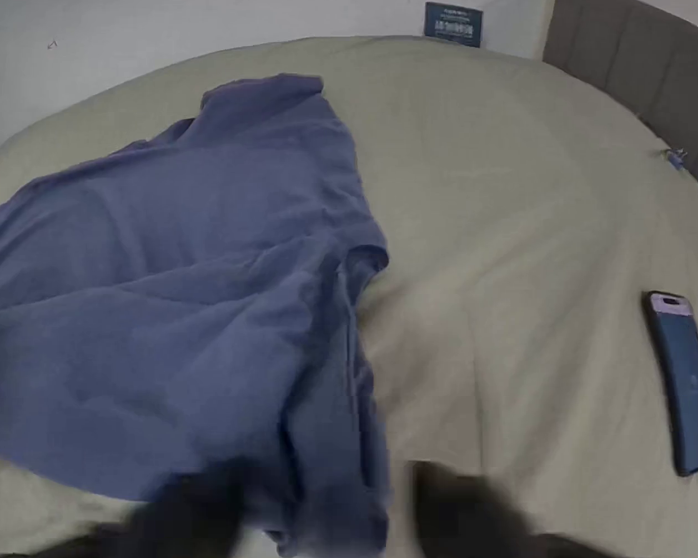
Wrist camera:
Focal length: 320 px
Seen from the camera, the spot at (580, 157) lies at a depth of 0.291 meters.
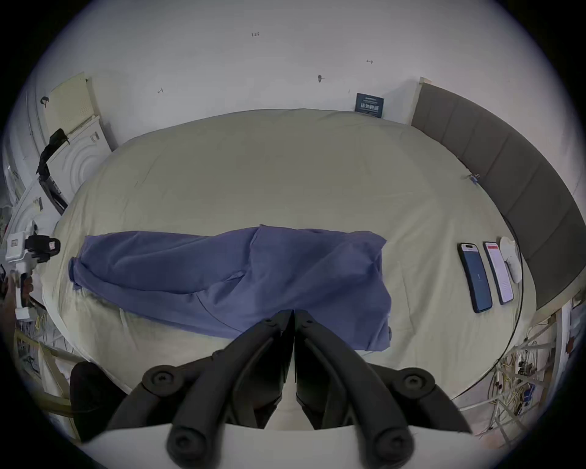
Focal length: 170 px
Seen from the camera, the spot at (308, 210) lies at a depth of 0.298 meters.
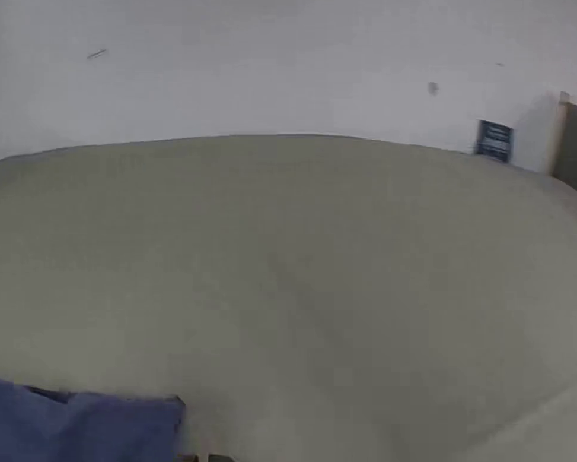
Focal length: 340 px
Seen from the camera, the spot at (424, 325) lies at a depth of 0.311 meters.
